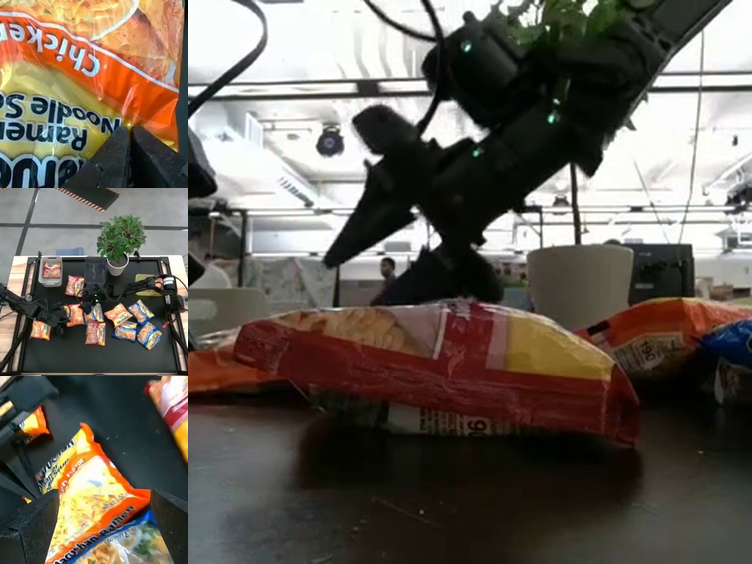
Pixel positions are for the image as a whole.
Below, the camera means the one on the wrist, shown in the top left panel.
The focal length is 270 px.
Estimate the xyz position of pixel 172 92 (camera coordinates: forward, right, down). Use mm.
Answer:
(107, 32, -1)

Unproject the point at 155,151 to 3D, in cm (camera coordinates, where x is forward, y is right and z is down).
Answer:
(8.0, 1.9, 1.8)

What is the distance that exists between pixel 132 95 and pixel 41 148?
38 mm

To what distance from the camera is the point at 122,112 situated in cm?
9.9

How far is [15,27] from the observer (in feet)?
0.306

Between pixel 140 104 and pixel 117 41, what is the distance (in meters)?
0.026

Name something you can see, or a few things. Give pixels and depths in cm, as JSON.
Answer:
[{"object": "chicken-flavour packet", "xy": [23, 83], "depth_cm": 9.0}]

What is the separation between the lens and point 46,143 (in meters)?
0.089

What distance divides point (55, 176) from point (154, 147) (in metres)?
0.033

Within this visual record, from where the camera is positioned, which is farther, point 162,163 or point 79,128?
point 79,128

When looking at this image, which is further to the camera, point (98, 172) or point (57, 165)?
point (57, 165)

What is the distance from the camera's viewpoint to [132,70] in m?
0.102

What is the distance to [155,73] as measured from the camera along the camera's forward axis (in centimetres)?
10.5

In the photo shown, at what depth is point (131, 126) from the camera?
0.100 metres

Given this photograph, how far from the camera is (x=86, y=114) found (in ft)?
0.312

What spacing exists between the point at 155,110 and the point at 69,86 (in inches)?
1.39

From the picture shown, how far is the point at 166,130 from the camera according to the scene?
0.340 feet
